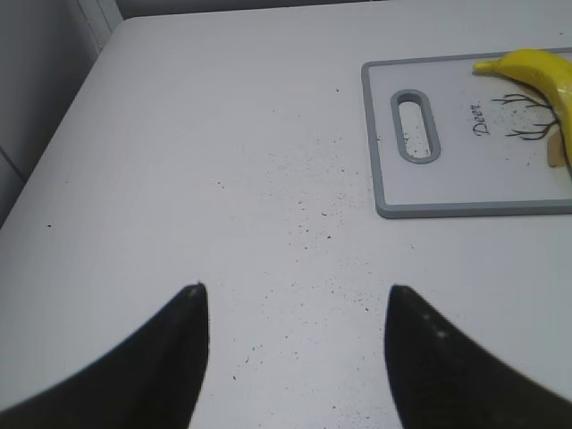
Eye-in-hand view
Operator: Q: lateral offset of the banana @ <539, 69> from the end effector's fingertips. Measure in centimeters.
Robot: right by 25.0cm
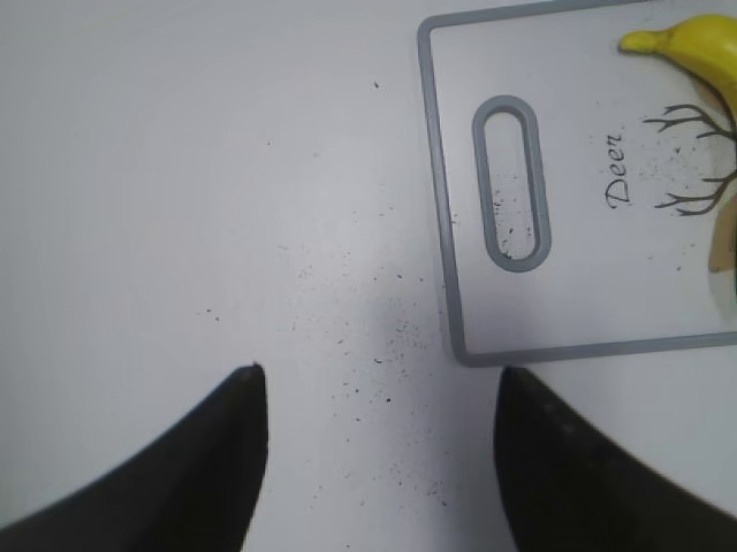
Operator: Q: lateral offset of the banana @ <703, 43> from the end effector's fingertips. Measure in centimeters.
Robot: right by 18.4cm
